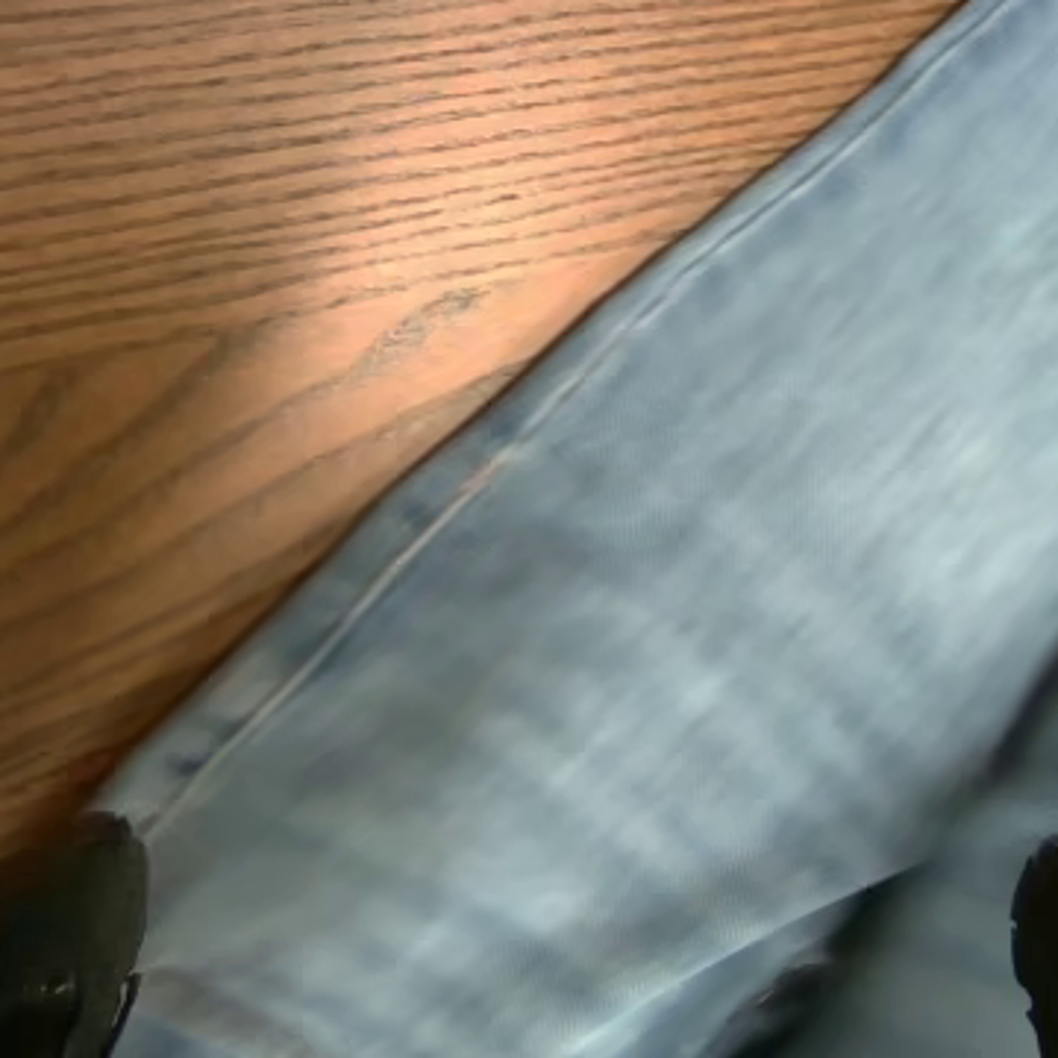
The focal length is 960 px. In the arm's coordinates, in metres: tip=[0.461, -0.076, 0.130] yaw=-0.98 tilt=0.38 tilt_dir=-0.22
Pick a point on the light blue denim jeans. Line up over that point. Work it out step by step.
Light blue denim jeans: at (889, 495)
Going straight down, the gripper lands at: (420, 565)
Error right in the image ~ 0.124 m
Error up in the image ~ 0.013 m
Image right, in the arm's axes = (cos(yaw), sin(yaw)) = (cos(-0.98), sin(-0.98)) = (0.557, -0.830)
Image up, in the arm's axes = (-sin(yaw), cos(yaw)) = (0.830, 0.557)
Move = error right * image right + error up * image up = 0.124 * (0.557, -0.830) + 0.013 * (0.830, 0.557) = (0.080, -0.096) m
New position = tip + move = (0.461, -0.076) + (0.080, -0.096) = (0.541, -0.172) m
Length of the move = sqrt(0.080**2 + (-0.096)**2) = 0.125 m
Already lined up (within 0.02 m)? 0.125 >= 0.02, so no
